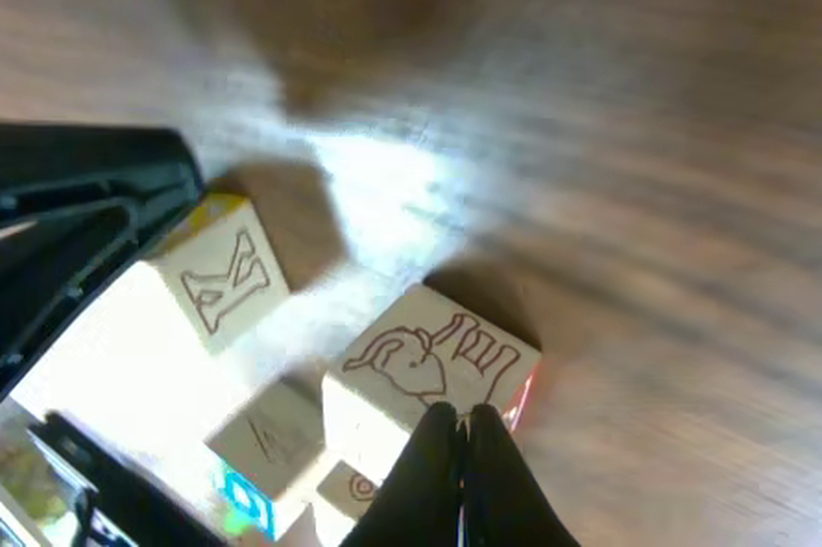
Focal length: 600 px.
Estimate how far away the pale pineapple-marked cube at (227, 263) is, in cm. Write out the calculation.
Real size ≈ 2.6 cm
Edge pixels: (176, 298), (267, 237)
Apparent size = √((267 - 176)² + (298 - 237)²) = 110 px
Distance from the camera = focal length · real size / apparent size = 600 · 2.6 / 110 = 14.2 cm
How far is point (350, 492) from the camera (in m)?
0.146
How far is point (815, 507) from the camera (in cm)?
9.9
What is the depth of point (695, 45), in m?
0.074
